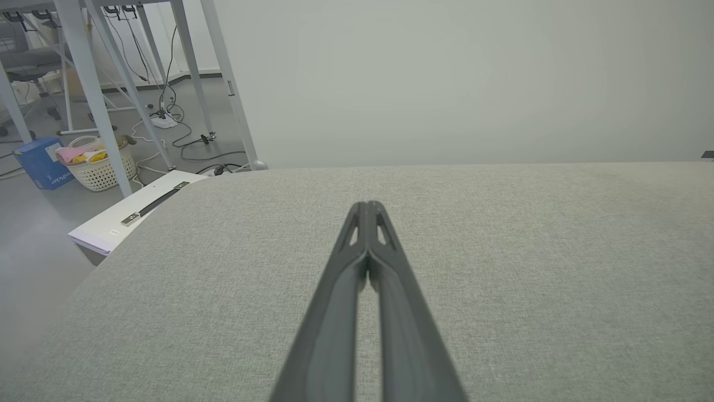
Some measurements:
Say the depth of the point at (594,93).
55.8 cm.

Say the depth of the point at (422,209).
34.6 cm.

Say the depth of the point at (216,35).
56.8 cm.

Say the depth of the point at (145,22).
182.9 cm.

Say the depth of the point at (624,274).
24.8 cm.

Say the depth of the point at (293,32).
55.1 cm.

